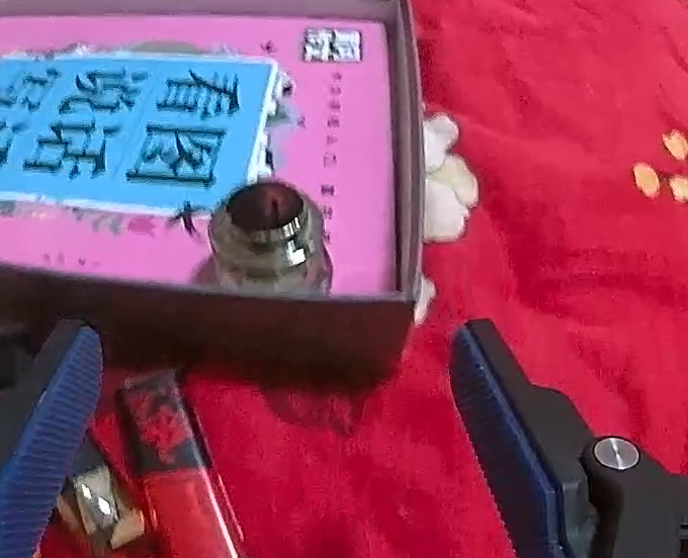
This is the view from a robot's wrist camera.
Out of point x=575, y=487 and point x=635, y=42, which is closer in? Point x=575, y=487.
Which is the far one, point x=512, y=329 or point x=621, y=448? Point x=512, y=329.
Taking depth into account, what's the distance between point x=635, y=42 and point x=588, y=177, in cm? 15.0 cm.
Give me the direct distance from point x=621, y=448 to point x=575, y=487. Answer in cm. 1.1 cm.
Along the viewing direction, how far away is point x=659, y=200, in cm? 26.1 cm.
